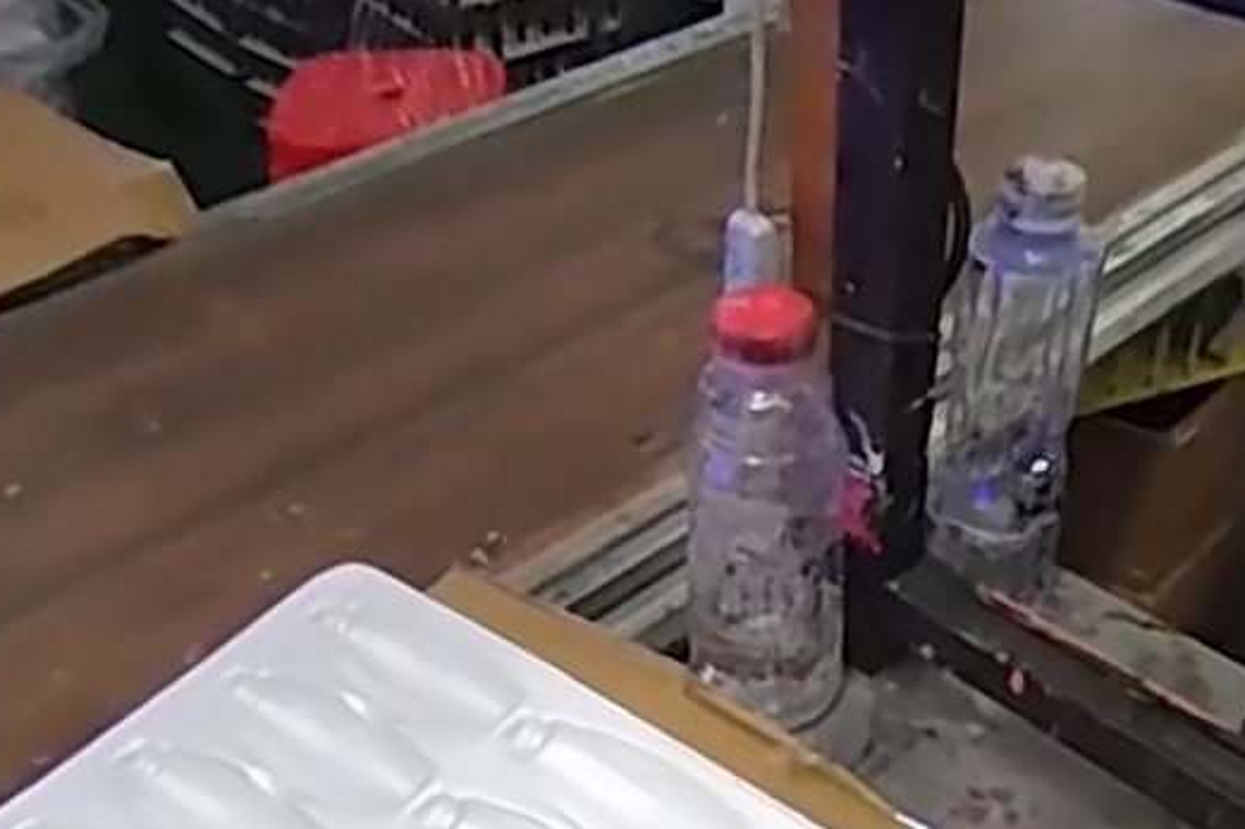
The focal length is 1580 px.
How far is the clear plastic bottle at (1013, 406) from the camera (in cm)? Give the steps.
Opposite edges: (1052, 157), (978, 585)
Real size: about 17.9 cm
Size in pixels = sqrt((1052 - 978)^2 + (585 - 157)^2) = 434 px
Depth = focal length * real size / size in pixels = 1580 * 17.9 / 434 = 65.2 cm
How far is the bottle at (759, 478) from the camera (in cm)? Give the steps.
Opposite edges: (779, 282), (768, 720)
Real size: about 17.9 cm
Size in pixels = sqrt((779 - 768)^2 + (720 - 282)^2) = 438 px
Depth = focal length * real size / size in pixels = 1580 * 17.9 / 438 = 64.6 cm
